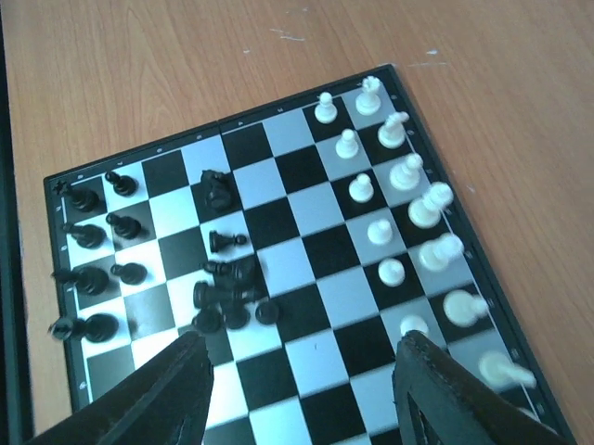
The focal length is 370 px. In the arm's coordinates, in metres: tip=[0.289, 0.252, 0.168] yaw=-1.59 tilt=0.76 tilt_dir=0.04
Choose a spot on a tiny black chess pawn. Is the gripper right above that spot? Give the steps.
Tiny black chess pawn: at (126, 227)
Spot straight below the gripper: (314, 343)
Gap right in the image ≈ -0.129 m
Gap up in the image ≈ 0.075 m
Image right, in the arm's axes = (cos(yaw), sin(yaw)) = (cos(-1.59), sin(-1.59)) = (-0.019, -1.000)
Image up, in the arm's axes = (-sin(yaw), cos(yaw)) = (1.000, -0.019)
Move = gap right * image right + gap up * image up = -0.129 * (-0.019, -1.000) + 0.075 * (1.000, -0.019) = (0.077, 0.128) m
Target = tip + move = (0.289, 0.252) + (0.077, 0.128) = (0.366, 0.380) m
Length of the move = sqrt(0.077^2 + 0.128^2) = 0.149 m
Lined up (within 0.02 m)? 0.149 >= 0.02, so no
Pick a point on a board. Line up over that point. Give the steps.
Board: at (303, 379)
Spot straight below the gripper: (314, 343)
Gap right in the image ≈ -0.007 m
Gap up in the image ≈ -0.021 m
Image right, in the arm's axes = (cos(yaw), sin(yaw)) = (cos(-1.59), sin(-1.59)) = (-0.019, -1.000)
Image up, in the arm's axes = (-sin(yaw), cos(yaw)) = (1.000, -0.019)
Move = gap right * image right + gap up * image up = -0.007 * (-0.019, -1.000) + (-0.021) * (1.000, -0.019) = (-0.021, 0.007) m
Target = tip + move = (0.289, 0.252) + (-0.021, 0.007) = (0.268, 0.259) m
Length of the move = sqrt((-0.021)^2 + 0.007^2) = 0.022 m
Lined up before moving (within 0.02 m)? 0.022 >= 0.02, so no
